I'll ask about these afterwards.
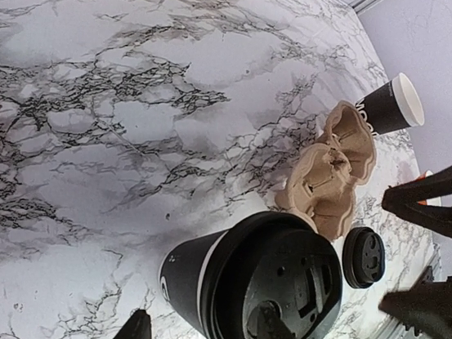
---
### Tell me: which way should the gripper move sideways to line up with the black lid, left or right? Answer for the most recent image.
Right.

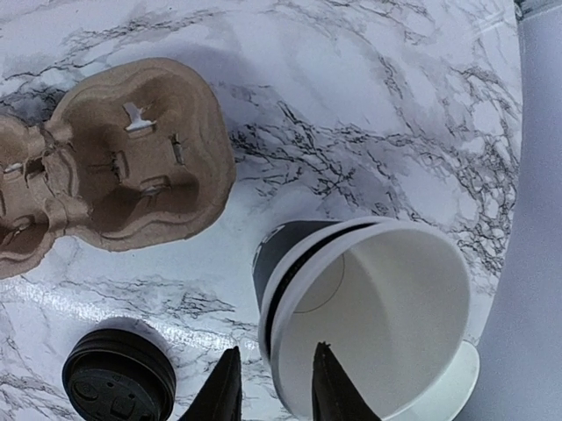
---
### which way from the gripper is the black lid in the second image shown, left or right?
Left.

